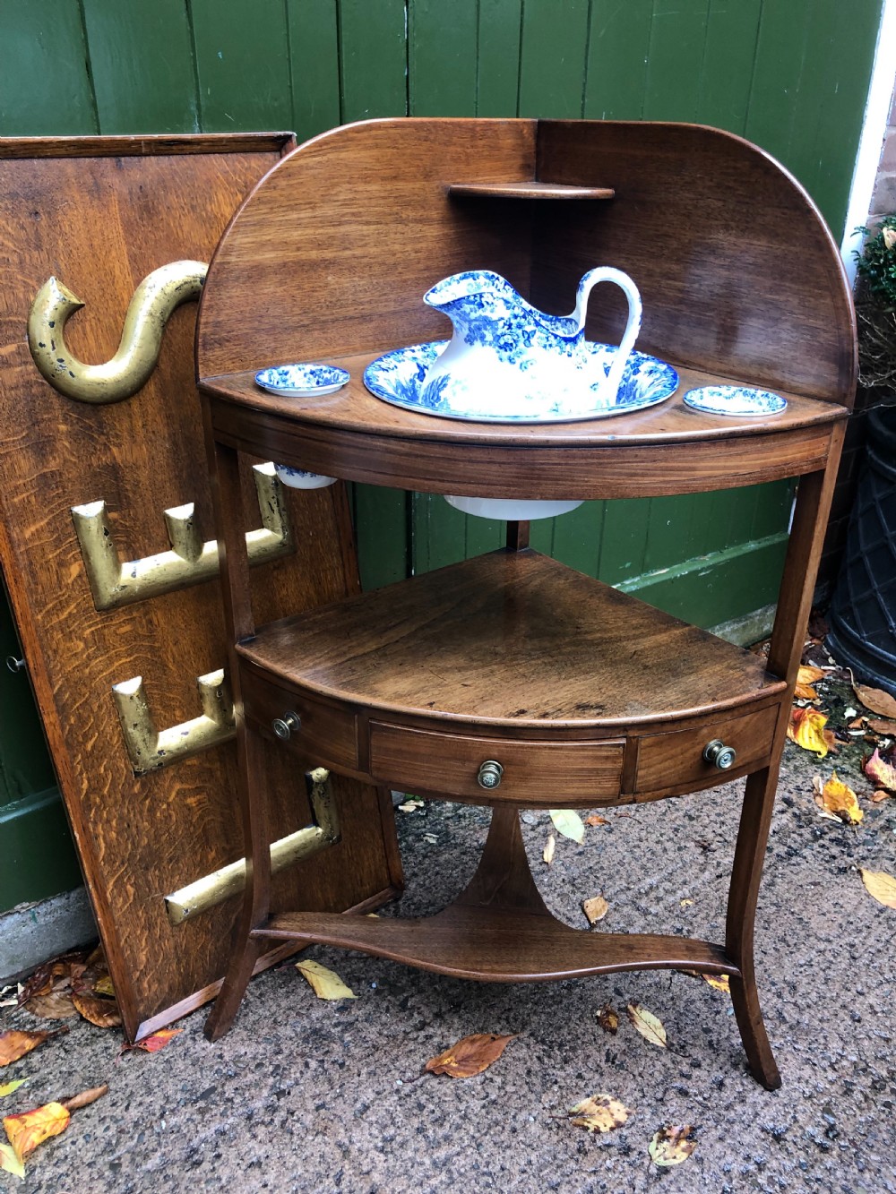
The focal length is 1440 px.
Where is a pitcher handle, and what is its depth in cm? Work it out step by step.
Pixel: (630, 326)
Endpoints: (608, 265), (615, 399)
Apparent span = √((615 − 608)² + (399 − 265)²) = 134 px
Real span ≈ 14.4 cm
Depth = focal length × real span ÷ apparent span = 1440 × 14.4 ÷ 134 = 154.7 cm
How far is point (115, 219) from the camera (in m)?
1.645
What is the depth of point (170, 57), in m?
1.729
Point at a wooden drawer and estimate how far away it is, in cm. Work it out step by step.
Pixel: (518, 760)
Endpoints: (372, 756), (620, 777)
Apparent span = √((620 − 372)² + (777 − 756)²) = 249 px
Real span ≈ 26.7 cm
Depth = focal length × real span ÷ apparent span = 1440 × 26.7 ÷ 249 = 154.4 cm
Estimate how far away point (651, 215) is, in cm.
164.7
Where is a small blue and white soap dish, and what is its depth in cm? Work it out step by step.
Pixel: (303, 388)
Endpoints: (301, 488), (303, 363)
Apparent span = √((303 − 301)² + (488 − 363)²) = 125 px
Real span ≈ 13.3 cm
Depth = focal length × real span ÷ apparent span = 1440 × 13.3 ÷ 125 = 153.2 cm
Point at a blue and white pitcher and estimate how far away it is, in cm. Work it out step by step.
Pixel: (523, 347)
Endpoints: (437, 357), (633, 345)
Apparent span = √((633 − 437)² + (357 − 345)²) = 196 px
Real span ≈ 20.8 cm
Depth = focal length × real span ÷ apparent span = 1440 × 20.8 ÷ 196 = 152.8 cm
